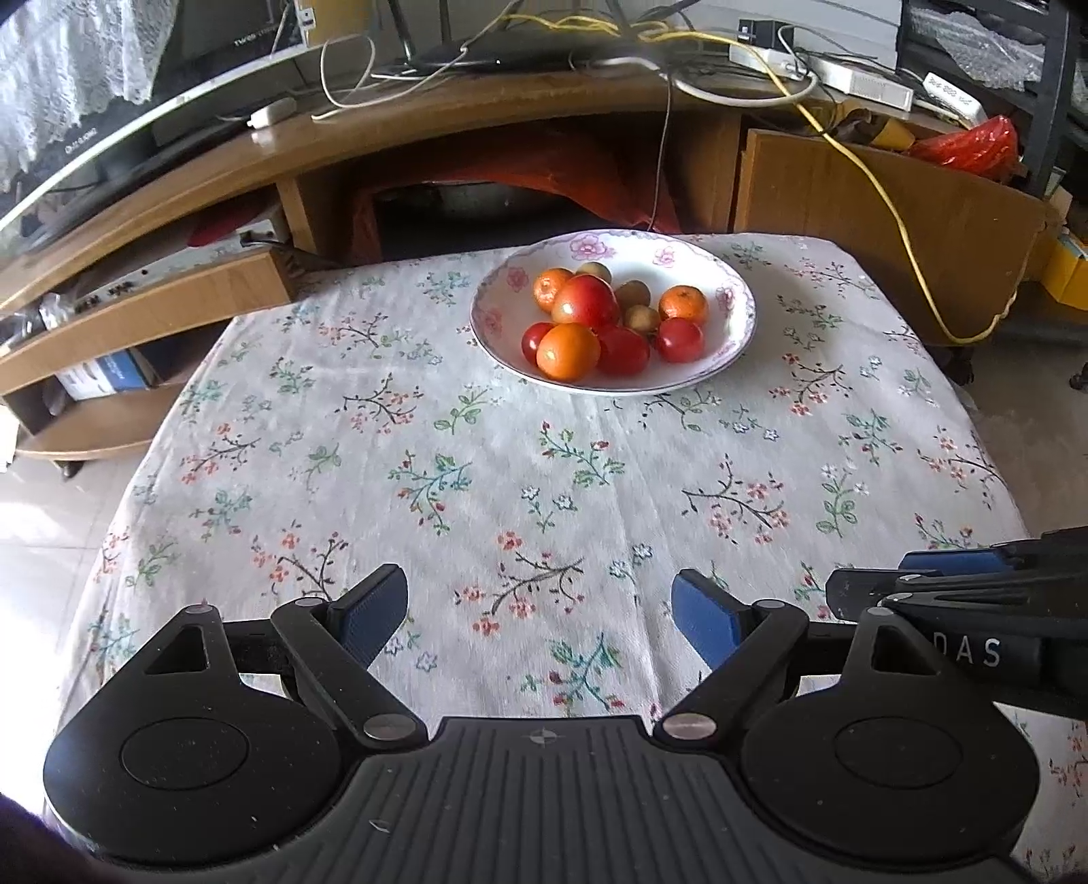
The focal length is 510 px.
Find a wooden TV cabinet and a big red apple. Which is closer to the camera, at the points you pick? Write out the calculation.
Wooden TV cabinet: at (409, 137), depth ≈ 34.0 cm
Big red apple: at (585, 303), depth ≈ 28.8 cm
Compare the depths: 28.8 < 34.0
Closer: big red apple
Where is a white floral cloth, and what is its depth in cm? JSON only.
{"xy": [477, 477], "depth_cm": 27.0}
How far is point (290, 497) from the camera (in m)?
0.265
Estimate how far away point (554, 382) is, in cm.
26.1
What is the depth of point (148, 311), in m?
0.381
